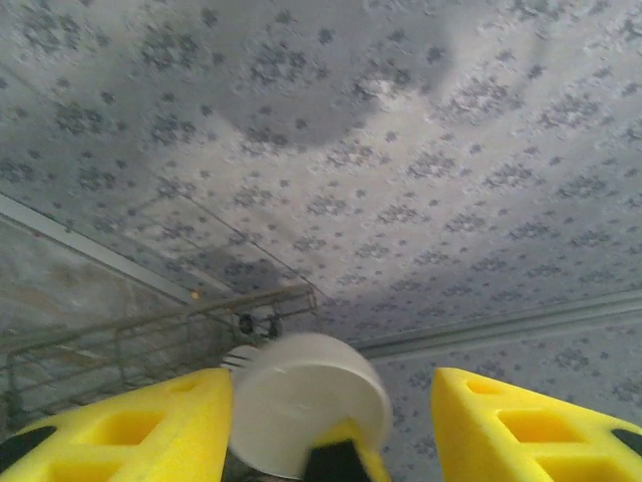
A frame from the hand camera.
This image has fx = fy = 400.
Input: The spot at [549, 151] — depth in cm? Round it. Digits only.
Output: 39
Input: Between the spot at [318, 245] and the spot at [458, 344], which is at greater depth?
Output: spot at [458, 344]
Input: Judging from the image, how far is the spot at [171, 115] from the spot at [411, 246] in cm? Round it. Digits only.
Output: 34
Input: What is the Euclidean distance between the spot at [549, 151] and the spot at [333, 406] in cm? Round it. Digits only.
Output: 32
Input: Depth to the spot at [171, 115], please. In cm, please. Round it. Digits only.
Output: 36
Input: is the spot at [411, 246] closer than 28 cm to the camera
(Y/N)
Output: N
